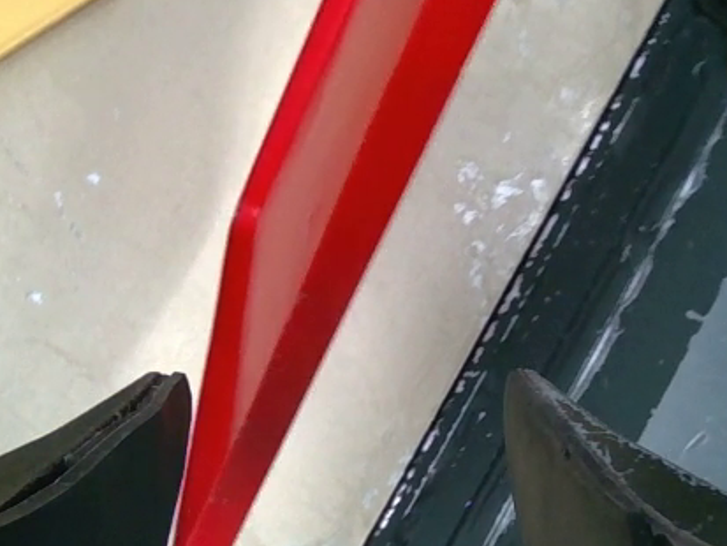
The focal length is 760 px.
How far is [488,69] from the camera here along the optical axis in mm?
434

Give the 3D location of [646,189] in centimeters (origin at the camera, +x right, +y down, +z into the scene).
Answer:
(16.7, -4.9, 43.9)

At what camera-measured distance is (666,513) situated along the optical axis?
0.080 meters

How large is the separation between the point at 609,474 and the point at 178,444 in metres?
0.080

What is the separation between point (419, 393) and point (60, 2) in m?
0.291

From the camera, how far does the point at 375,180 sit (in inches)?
5.12

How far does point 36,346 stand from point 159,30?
0.604 ft

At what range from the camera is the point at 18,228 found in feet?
1.347

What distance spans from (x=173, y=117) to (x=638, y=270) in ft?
0.915

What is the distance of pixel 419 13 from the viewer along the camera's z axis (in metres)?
0.115

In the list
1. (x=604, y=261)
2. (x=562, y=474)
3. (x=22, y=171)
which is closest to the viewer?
(x=562, y=474)

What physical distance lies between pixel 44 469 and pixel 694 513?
0.074m

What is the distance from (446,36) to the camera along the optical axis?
0.379 feet

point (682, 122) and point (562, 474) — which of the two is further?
point (682, 122)

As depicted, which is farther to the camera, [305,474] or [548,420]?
[305,474]

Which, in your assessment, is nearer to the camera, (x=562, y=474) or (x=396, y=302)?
(x=562, y=474)

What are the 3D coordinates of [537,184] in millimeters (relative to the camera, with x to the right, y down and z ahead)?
(102, -52, 439)

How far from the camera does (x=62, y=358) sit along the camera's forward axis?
41.5 cm

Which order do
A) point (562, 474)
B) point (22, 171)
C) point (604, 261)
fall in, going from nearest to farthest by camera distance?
1. point (562, 474)
2. point (22, 171)
3. point (604, 261)

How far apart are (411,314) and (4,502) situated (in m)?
0.358

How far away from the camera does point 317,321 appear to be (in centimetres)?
14.8

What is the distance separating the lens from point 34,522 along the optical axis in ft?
0.268

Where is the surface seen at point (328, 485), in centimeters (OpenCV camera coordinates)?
(-2.0, 12.0, 43.2)
